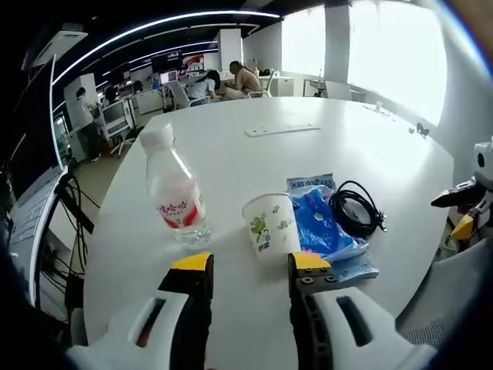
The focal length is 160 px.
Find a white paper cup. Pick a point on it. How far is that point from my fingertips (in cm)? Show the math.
Where the fingertips would meet: at (248, 246), depth ≈ 12.4 cm
White paper cup: at (267, 213), depth ≈ 19.0 cm
Forward = object depth - fingertip depth = 19.0 - 12.4 = 6.6 cm
Right of the fingertips ≈ 2.2 cm
Down from the fingertips ≈ -1.5 cm
Straight-line distance = √(forward² + right² + down²) = √(6.6² + 2.2² + (-1.5)²) = 7.1 cm
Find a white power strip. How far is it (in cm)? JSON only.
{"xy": [260, 131], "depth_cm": 52.2}
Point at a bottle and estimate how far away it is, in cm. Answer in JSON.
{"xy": [173, 190], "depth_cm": 14.2}
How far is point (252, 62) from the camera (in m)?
4.673
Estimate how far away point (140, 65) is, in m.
3.487
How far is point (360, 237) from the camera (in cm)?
20.0
